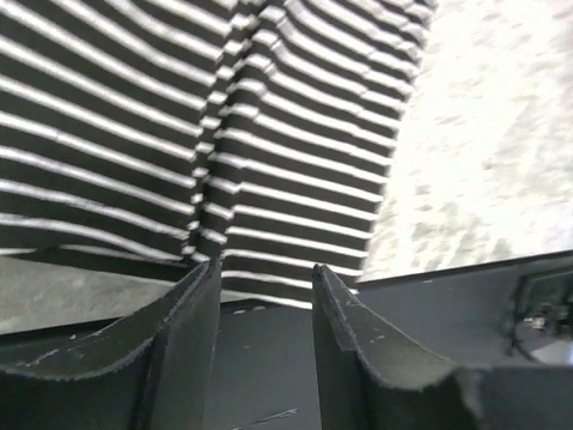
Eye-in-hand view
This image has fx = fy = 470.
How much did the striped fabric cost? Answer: Can't tell from the photo
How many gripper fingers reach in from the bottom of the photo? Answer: Two
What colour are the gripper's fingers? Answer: The gripper's fingers are black.
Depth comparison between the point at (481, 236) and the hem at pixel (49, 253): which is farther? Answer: the point at (481, 236)
